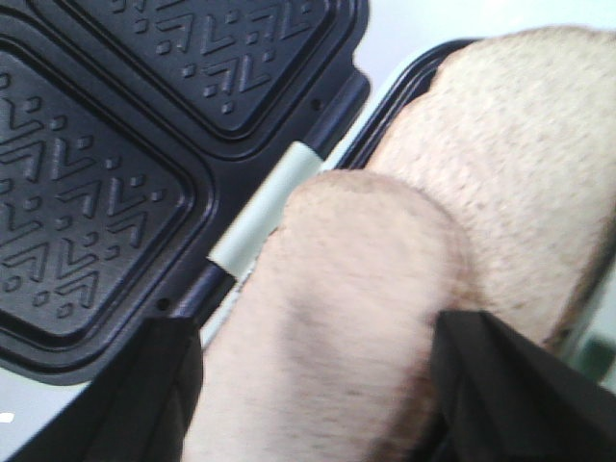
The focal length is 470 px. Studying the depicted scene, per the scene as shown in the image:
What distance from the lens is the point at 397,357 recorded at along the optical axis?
13.6cm

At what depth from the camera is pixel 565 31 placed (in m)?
0.186

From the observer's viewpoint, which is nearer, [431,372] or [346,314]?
[431,372]

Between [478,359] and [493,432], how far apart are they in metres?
0.017

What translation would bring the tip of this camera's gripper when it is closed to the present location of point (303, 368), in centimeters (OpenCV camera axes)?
(-0.4, 1.7, 4.1)

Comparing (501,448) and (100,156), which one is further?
(100,156)

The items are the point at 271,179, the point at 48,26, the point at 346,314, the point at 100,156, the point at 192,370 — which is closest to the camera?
the point at 192,370

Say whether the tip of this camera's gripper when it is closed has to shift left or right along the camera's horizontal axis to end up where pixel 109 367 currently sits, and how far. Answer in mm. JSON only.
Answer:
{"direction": "left", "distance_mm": 40}

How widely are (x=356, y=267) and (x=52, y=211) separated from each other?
0.448 feet

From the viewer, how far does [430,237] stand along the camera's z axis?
144mm

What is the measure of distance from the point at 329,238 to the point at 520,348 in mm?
89

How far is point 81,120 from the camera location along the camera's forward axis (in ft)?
0.668

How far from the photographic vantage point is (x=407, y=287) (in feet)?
0.465

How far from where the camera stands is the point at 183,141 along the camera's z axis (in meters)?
0.226

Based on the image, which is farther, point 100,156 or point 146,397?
point 100,156

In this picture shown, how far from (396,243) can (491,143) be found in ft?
0.202

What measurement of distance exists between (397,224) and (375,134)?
0.103m

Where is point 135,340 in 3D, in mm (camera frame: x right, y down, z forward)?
(-36, 25, 100)

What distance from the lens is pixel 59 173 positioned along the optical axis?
20.4 cm

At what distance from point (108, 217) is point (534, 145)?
180 millimetres

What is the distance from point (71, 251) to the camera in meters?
0.213

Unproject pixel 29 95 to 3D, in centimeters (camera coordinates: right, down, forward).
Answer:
(-11.1, -5.0, 19.2)

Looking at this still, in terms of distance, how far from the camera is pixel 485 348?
97 mm

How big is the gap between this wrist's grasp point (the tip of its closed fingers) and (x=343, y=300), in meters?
0.042

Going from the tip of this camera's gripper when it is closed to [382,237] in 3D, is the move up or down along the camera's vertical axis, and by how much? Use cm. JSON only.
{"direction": "up", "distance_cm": 2.6}

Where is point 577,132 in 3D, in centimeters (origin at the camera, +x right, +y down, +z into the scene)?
(9.1, -2.9, 16.0)

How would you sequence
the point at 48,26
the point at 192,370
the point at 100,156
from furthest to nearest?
1. the point at 100,156
2. the point at 48,26
3. the point at 192,370
